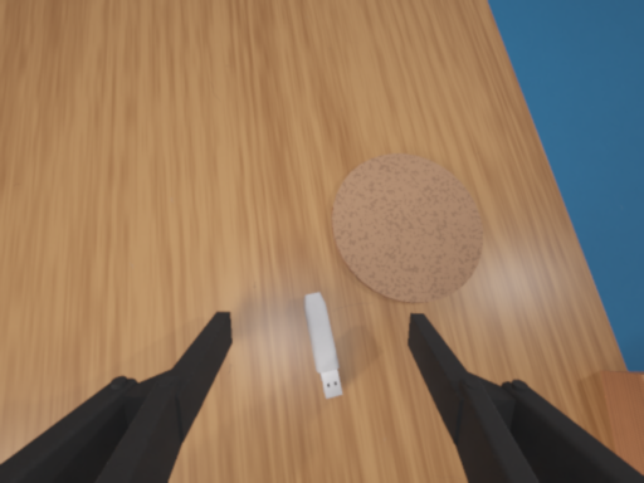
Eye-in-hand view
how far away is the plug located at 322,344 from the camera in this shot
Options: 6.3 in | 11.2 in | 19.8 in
6.3 in
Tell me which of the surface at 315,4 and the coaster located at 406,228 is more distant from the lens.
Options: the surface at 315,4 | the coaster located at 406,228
the surface at 315,4
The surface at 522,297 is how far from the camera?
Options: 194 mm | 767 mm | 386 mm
194 mm
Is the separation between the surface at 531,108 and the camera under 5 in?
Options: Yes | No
No
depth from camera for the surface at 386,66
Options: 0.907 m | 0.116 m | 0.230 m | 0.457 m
0.230 m
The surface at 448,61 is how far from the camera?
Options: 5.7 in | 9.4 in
9.4 in
